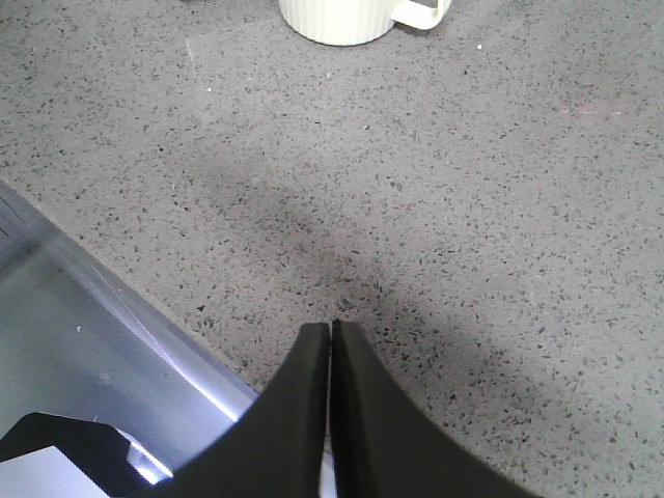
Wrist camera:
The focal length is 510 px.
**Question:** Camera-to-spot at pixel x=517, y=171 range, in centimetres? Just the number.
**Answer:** 26.7

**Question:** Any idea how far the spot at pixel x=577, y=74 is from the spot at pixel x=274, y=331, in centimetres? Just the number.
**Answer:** 23.2

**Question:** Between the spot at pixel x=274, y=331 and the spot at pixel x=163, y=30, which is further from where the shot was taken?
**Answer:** spot at pixel x=163, y=30

